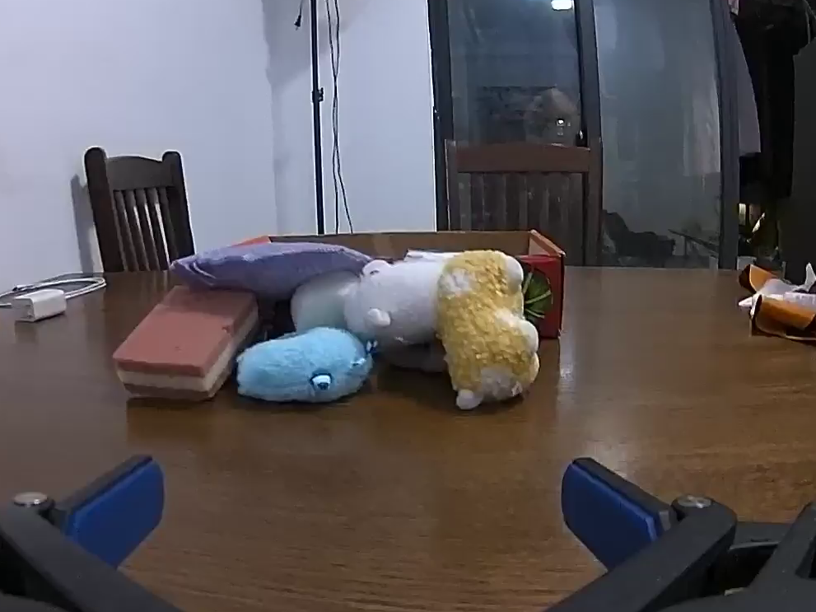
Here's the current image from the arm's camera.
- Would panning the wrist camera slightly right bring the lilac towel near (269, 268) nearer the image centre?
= no
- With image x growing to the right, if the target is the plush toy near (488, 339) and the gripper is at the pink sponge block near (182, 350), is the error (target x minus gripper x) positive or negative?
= positive
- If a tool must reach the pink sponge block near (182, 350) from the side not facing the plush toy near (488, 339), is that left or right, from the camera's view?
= left
